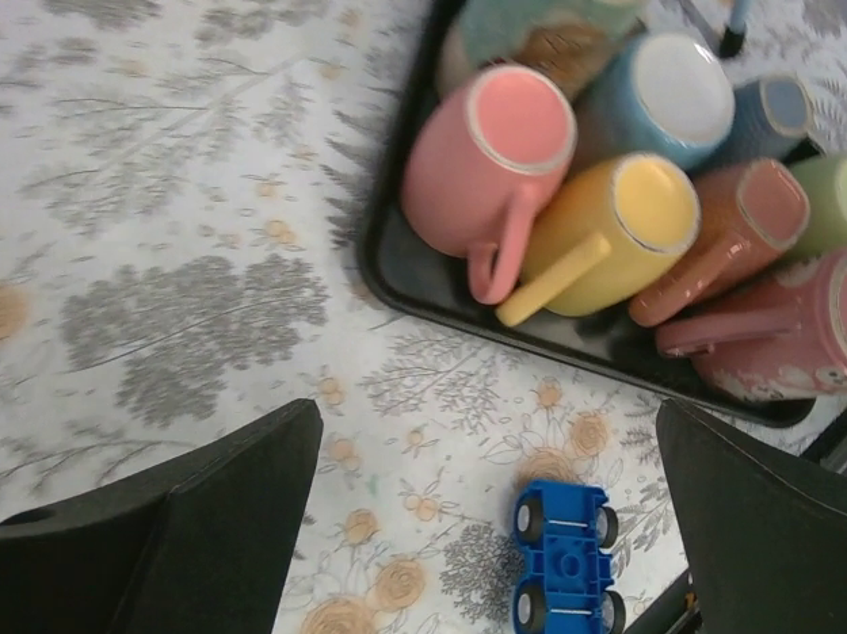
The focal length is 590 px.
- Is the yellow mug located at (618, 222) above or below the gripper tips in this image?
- The yellow mug located at (618, 222) appears above the gripper tips in the image.
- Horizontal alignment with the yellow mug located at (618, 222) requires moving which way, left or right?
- Right, as far as I can tell.
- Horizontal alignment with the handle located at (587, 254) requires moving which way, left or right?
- Right, as far as I can tell.
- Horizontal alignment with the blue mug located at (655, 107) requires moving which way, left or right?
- Right, as far as I can tell.
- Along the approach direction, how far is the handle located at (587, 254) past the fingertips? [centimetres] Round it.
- Roughly 14 cm ahead of the tips.
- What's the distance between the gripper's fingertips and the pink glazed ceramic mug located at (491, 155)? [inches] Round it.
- It's 6 in.
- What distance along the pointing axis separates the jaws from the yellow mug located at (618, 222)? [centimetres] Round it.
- 15 cm forward.
